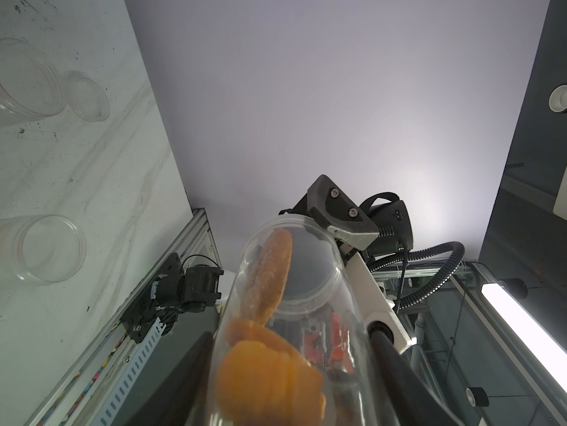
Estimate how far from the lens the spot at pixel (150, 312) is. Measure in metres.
0.518 metres
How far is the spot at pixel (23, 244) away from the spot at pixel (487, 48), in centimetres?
95.8 centimetres
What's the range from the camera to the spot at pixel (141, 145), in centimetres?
55.6 centimetres
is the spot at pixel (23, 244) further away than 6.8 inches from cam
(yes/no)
yes
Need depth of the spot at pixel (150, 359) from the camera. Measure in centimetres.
52.6 centimetres
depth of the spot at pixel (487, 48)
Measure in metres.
0.552 metres
